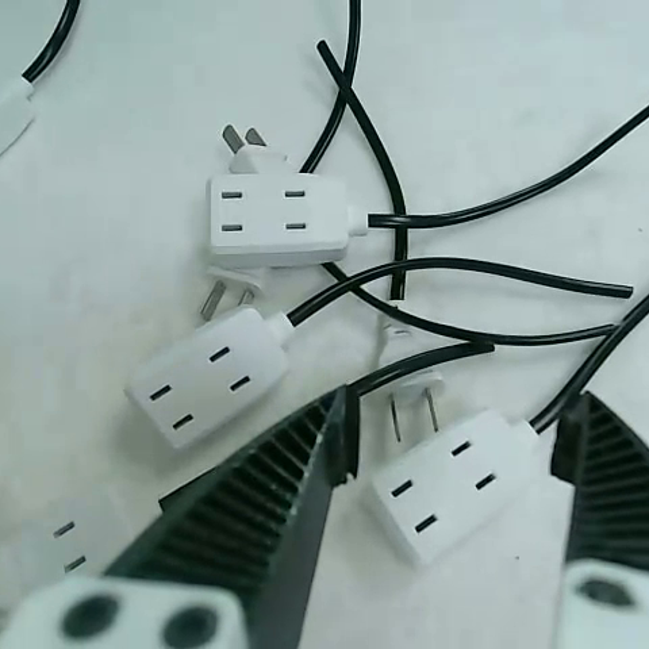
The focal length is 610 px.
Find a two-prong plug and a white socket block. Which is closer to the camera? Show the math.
Two-prong plug: pixel (419, 381), depth ≈ 20.5 cm
White socket block: pixel (445, 480), depth ≈ 18.3 cm
Depths: 18.3 < 20.5
Closer: white socket block
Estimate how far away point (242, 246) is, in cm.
21.0
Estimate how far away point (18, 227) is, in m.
0.258
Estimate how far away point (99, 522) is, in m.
0.207
